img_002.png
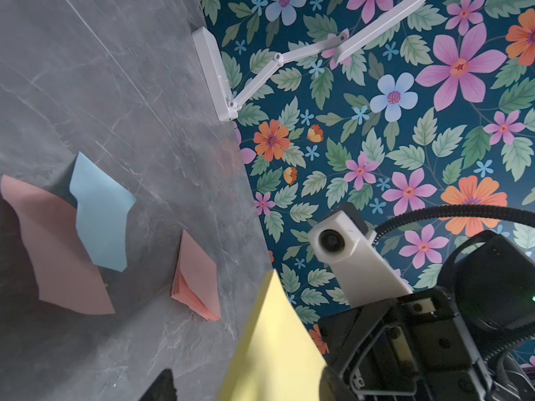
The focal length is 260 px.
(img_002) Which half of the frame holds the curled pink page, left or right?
Left
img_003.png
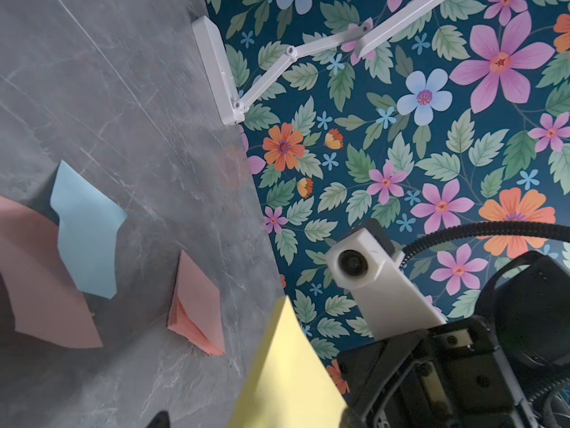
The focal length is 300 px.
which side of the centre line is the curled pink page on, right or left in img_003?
Left
